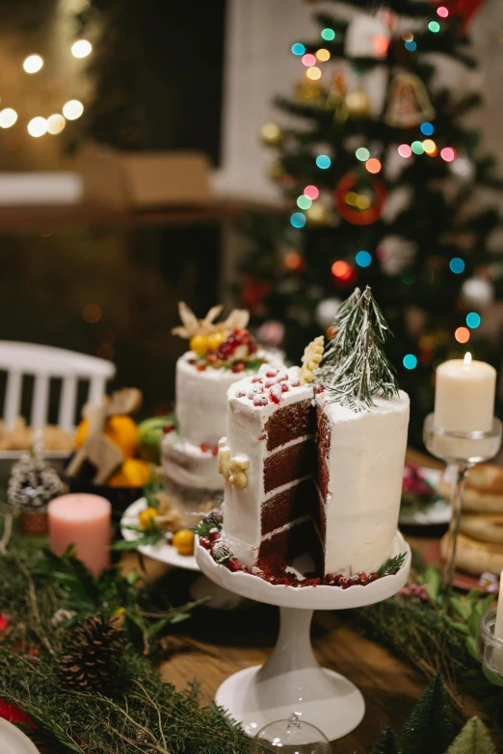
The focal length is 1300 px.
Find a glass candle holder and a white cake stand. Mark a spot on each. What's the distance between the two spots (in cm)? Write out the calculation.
Glass candle holder: at (462, 463), depth ≈ 138.2 cm
White cake stand: at (296, 653), depth ≈ 128.1 cm
Gap in the image plane ≈ 25.5 cm
Depth gap = 138.2 − 128.1 = 10.1 cm
Straight-line distance = √(gap in the image plane² + depth gap²) = √(25.5² + 10.1²) = 27.4 cm
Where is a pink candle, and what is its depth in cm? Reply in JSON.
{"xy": [82, 529], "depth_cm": 146.8}
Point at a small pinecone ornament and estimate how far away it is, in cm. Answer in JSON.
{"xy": [33, 490], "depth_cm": 156.7}
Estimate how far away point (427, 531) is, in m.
1.616
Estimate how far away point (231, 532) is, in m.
1.245
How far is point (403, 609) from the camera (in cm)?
138.9
